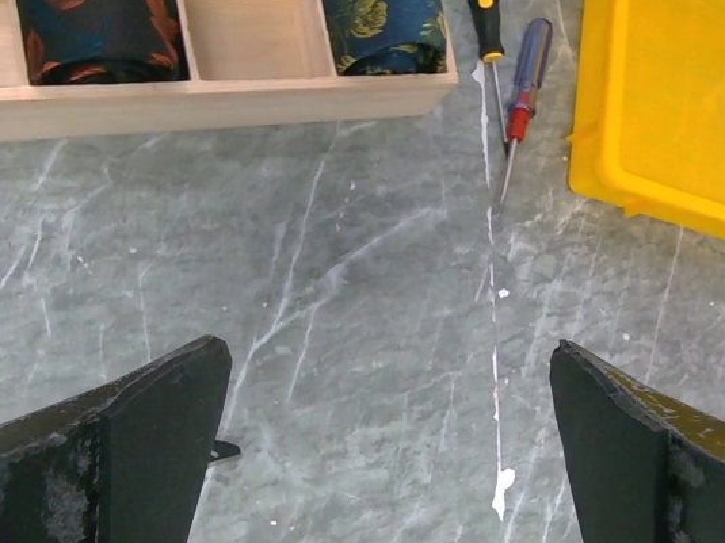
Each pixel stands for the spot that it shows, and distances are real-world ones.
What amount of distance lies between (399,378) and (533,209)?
0.162m

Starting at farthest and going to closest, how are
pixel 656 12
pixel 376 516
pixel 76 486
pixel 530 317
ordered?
pixel 656 12
pixel 530 317
pixel 376 516
pixel 76 486

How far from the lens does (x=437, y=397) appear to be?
37.8 centimetres

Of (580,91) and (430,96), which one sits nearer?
(430,96)

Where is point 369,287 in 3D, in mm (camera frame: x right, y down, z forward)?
(5, 11, 376)

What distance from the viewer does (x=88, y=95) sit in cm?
29.3

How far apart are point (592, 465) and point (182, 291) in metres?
0.276

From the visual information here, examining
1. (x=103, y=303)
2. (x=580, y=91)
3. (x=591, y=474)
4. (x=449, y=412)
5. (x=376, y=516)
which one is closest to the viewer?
(x=591, y=474)

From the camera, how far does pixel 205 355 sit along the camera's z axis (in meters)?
0.136

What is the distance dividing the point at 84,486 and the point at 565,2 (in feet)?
1.627

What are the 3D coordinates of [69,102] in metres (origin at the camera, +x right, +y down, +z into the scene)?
(-0.140, -0.082, 0.294)

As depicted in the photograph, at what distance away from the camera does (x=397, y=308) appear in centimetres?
38.0

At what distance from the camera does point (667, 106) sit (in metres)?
0.479

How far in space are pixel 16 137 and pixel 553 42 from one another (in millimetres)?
374

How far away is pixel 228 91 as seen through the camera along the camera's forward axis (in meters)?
0.314

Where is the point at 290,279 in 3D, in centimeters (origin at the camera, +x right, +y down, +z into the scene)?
(-4.3, 0.5, 36.2)

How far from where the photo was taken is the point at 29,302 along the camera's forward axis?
0.319 metres

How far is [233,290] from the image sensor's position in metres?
0.351

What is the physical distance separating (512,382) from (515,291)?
0.209 feet

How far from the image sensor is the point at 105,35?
0.848 ft

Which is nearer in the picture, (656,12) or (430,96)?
(430,96)

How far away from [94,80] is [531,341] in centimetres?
30.8
